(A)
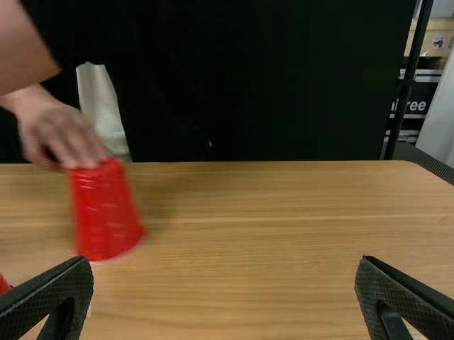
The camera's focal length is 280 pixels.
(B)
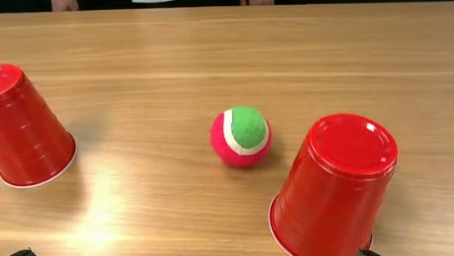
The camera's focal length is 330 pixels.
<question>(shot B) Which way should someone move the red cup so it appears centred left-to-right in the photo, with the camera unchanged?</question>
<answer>Left</answer>
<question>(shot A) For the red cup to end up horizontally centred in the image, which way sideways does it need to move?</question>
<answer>Right</answer>
